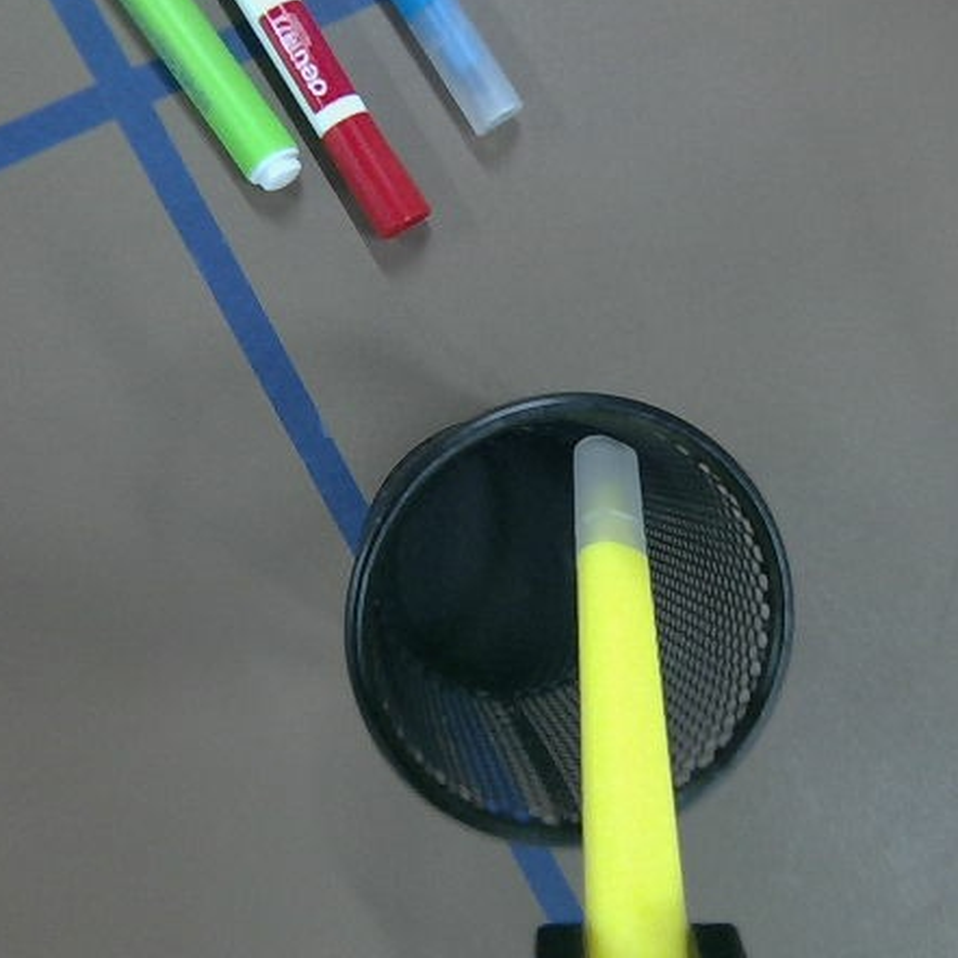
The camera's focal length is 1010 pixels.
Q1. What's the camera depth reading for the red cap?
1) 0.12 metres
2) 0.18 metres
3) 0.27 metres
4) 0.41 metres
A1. 3)

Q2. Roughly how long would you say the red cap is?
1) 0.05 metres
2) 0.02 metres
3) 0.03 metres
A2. 3)

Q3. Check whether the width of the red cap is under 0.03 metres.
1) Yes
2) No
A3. 1)

